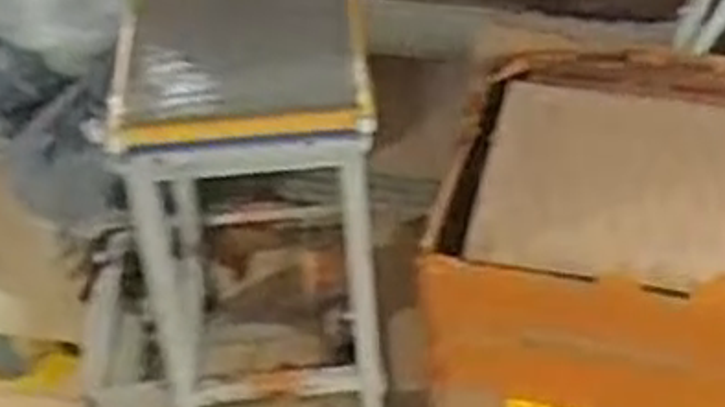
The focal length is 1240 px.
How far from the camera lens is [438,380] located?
144.1 centimetres

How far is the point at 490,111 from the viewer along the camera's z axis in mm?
1487

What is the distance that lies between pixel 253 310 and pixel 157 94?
2.108 ft

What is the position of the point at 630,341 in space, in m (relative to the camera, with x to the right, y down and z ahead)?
(0.277, 0.143, 1.273)

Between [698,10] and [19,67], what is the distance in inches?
38.79

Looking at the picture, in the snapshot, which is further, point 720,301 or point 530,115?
point 530,115

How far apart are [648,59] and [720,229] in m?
0.265

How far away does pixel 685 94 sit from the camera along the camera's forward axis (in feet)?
4.929

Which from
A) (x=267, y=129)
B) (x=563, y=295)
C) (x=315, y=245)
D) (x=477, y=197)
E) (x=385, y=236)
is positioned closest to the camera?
(x=267, y=129)

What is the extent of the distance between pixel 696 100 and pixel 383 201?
601 mm

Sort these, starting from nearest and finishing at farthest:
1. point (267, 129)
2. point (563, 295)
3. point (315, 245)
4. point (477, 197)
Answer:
point (267, 129) → point (563, 295) → point (477, 197) → point (315, 245)

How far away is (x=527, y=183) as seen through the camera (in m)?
1.407

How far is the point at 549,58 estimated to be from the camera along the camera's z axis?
1521mm

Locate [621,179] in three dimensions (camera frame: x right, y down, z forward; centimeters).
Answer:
(29.5, -2.7, 139.8)

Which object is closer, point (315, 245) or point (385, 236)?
point (315, 245)

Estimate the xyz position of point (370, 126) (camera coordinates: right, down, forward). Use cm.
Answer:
(0.8, -7.0, 112.4)

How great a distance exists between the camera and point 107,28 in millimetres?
1772

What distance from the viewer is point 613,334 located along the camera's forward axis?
127.1cm

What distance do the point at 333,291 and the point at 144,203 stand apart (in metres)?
0.454

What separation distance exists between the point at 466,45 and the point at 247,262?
1.578ft

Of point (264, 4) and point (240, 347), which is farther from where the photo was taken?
point (240, 347)

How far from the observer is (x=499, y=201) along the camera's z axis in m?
1.390

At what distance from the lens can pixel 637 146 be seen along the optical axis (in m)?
1.428
